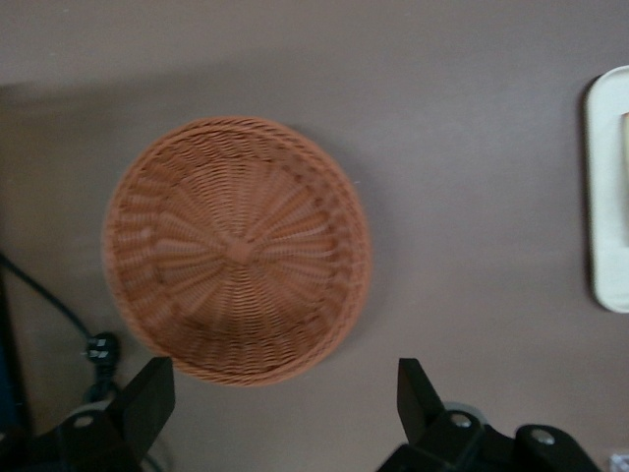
[INFO] the point at (537, 94) depth value: 0.414 metres
[INFO] range to the point at (591, 310): 0.440 metres
[INFO] Euclidean the point at (537, 94)–the point at (250, 194): 0.335 metres
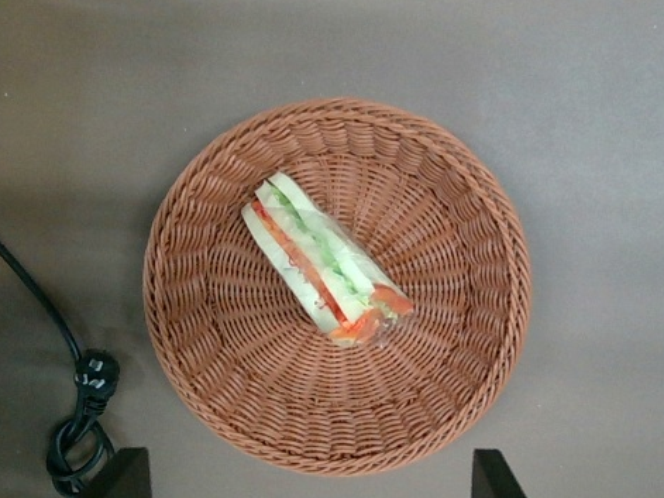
[INFO] the point at (604, 419) depth value: 0.473 metres
[INFO] range to the point at (485, 343): 0.427 metres
[INFO] Euclidean the point at (371, 164)–the point at (613, 454): 0.343 metres
